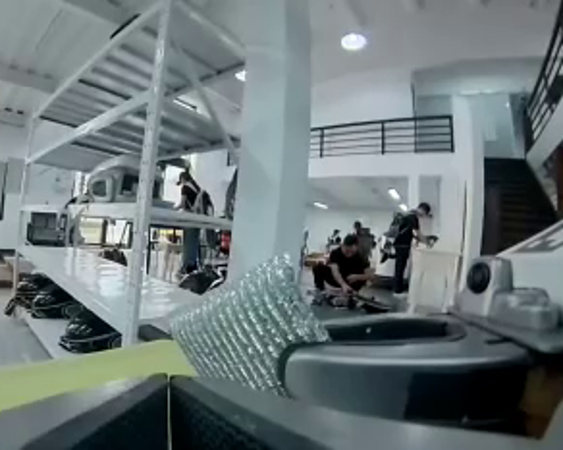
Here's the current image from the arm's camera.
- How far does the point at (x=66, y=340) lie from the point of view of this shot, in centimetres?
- 122.3 centimetres.
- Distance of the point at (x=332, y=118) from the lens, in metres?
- 7.599 metres.
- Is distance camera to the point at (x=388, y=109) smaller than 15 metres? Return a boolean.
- True
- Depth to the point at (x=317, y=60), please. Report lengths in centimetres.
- 643.9 centimetres.
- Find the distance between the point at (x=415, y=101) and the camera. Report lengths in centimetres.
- 707.5 centimetres.
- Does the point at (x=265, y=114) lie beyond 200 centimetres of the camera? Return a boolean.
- False
